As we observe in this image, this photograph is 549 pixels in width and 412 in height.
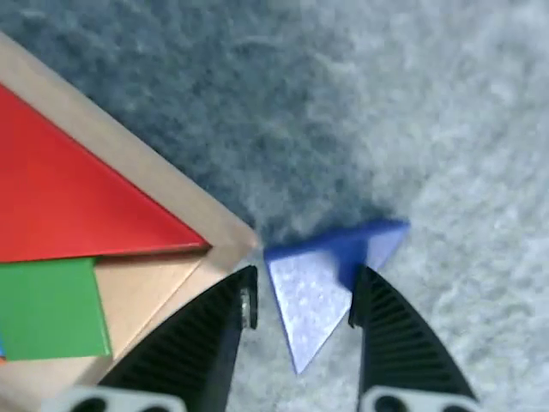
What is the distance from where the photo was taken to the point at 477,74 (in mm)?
116

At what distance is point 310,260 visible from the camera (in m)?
0.13

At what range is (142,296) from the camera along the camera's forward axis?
0.12 m

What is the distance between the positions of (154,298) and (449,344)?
10.5cm

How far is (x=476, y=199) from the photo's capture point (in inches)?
4.98

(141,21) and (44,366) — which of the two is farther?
(44,366)

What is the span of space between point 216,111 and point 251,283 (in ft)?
0.18

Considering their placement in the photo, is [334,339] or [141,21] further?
[334,339]

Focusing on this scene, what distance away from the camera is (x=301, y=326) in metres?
0.13

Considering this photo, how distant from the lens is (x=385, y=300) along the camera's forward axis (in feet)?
0.35

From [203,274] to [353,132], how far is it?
65mm

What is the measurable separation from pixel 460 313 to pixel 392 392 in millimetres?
74

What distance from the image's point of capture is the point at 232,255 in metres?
0.12

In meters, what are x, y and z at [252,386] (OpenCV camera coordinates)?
(-0.012, 0.067, 0.145)

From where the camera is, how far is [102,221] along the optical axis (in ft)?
0.38

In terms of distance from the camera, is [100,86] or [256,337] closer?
[100,86]

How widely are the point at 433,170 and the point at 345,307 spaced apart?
0.179 ft

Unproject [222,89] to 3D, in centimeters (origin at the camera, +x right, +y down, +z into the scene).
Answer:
(-1.9, -3.5, 11.6)

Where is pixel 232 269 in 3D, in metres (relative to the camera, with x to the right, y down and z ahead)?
(-0.017, 0.020, 0.123)

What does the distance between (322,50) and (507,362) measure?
12.9 cm

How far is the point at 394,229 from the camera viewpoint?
126mm
